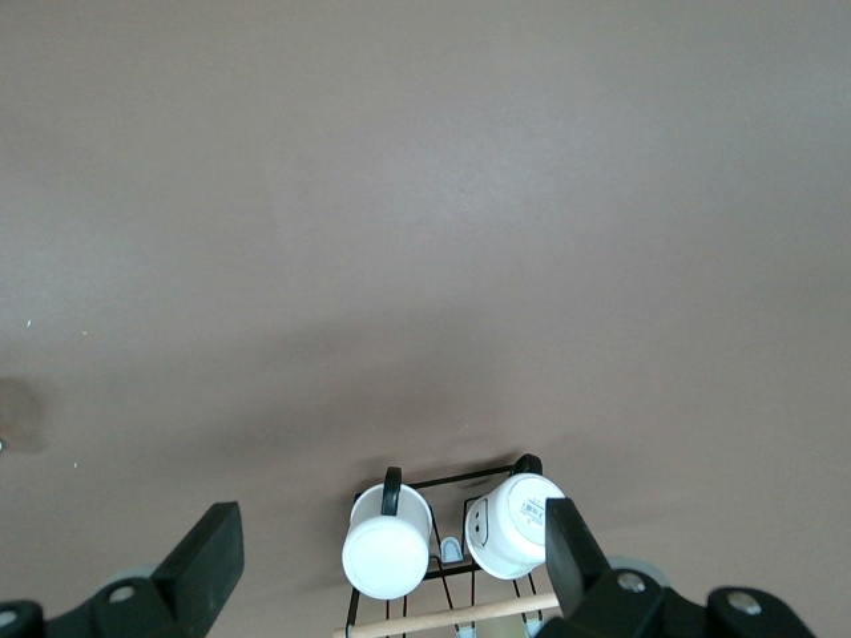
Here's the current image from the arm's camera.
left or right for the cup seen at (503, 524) right
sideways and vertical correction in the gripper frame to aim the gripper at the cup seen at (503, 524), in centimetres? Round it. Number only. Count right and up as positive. 9, -18
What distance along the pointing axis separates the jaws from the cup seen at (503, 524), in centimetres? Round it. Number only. 33
